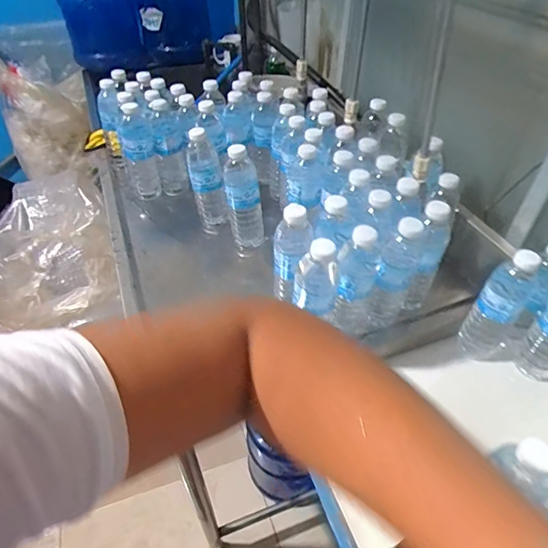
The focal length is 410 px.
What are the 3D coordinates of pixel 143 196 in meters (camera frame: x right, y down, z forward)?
(-0.299, -0.176, 0.946)

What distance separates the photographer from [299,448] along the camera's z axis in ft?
0.67

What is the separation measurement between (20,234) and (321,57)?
1012 millimetres

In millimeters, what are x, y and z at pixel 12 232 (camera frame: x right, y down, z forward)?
(-731, -116, 1158)

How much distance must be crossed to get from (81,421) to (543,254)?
0.63m

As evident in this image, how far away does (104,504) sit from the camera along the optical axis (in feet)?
4.06

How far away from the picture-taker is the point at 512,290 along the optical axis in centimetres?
58.6

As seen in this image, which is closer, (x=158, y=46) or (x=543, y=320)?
(x=543, y=320)

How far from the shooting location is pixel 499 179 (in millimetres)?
727

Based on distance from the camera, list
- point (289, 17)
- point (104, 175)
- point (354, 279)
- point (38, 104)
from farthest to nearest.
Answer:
1. point (38, 104)
2. point (289, 17)
3. point (104, 175)
4. point (354, 279)

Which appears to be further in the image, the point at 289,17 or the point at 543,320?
the point at 289,17

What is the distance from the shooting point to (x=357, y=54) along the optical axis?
1058 millimetres

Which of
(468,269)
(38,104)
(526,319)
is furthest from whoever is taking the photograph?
(38,104)

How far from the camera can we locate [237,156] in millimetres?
683

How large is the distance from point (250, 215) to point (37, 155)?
123.8cm

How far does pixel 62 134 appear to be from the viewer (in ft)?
5.03

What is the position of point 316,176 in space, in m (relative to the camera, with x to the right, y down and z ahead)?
(0.077, -0.174, 0.742)

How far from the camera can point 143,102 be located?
2.821 ft

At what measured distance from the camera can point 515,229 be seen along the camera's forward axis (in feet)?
2.22

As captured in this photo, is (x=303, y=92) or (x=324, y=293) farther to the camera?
(x=303, y=92)

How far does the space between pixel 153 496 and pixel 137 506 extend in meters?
0.05

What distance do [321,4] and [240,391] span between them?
1.27 meters

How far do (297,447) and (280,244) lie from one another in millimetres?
409
